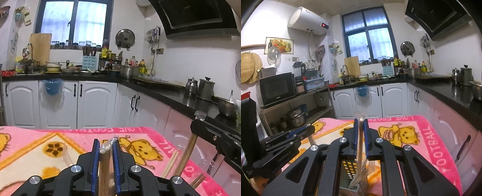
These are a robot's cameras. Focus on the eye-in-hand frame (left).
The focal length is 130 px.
Input: Say how much deeper point (23,20) sits than point (38,148). Measure in feet. A rough figure will do. Leave out the unit.
Output: 3
Input: How far off is point (109,21) from whoever took this picture? Measure in feet. A rough figure will do. Leave out the unit.
Output: 6
Input: Depth reading at point (174,75)? Measure in feet. A rough figure will do. Leave out the unit.
Output: 5
Input: Depth reading at the pink bear-print blanket at (18,158)? Measure in feet. A rough figure will do. Leave out the unit.
Output: 1
Input: depth from camera for point (174,125)
Measure in feet. A rough figure will do. Leave out the unit.
Output: 2
Input: What depth does the camera see point (102,127) at? Measure in feet. A rough figure will do. Leave out the unit.
Output: 5
Input: If I'm looking through this camera, how far away is point (106,66)? Measure in feet. A rough figure will do. Leave out the unit.
Output: 6
